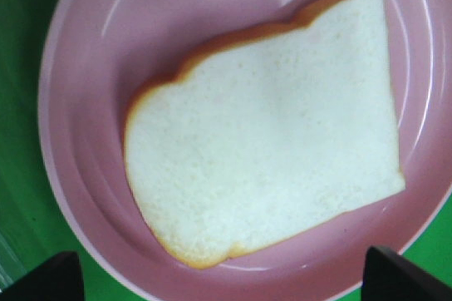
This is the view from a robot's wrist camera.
The hand-frame displacement from the fingertips to the bread slice is 2 centimeters to the right, 2 centimeters up and 7 centimeters forward.
In the wrist camera view, aligning the jaws with the plate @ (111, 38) takes a move of 4 centimeters to the left and 6 centimeters up.
The gripper's remaining advance to be level with the plate is 7 centimeters.
